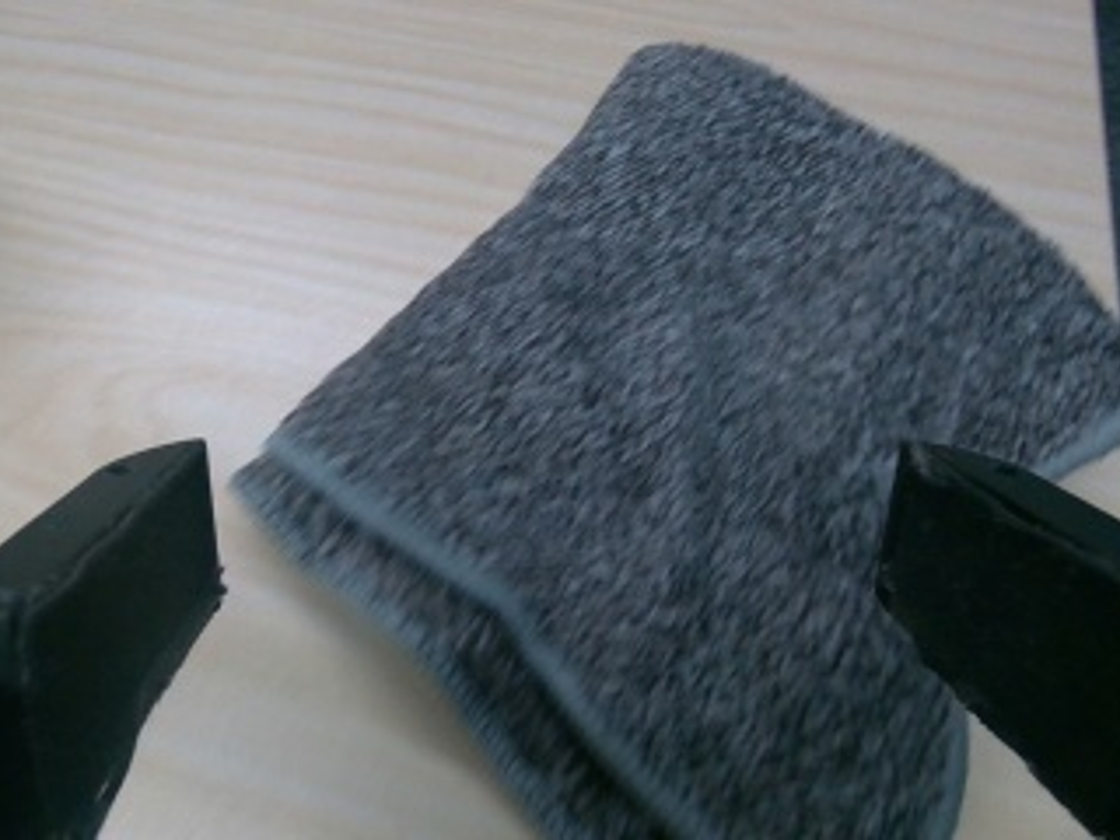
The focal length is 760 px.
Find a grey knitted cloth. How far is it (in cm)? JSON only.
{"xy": [722, 404], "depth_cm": 15.1}
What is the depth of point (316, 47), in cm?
23.5
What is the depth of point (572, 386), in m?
0.155
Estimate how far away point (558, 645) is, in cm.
13.4
